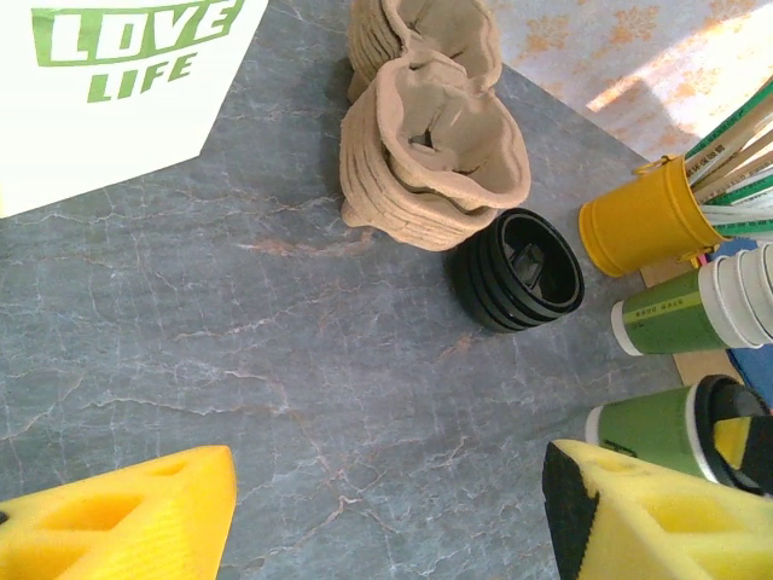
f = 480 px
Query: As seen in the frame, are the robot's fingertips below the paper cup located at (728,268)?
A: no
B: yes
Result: B
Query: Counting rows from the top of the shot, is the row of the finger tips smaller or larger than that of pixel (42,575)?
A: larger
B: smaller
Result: B
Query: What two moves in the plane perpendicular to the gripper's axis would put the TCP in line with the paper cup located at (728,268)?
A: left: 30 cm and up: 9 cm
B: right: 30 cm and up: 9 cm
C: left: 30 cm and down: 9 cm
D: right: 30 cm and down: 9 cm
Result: D
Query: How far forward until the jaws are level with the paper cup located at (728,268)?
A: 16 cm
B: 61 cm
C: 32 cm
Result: C
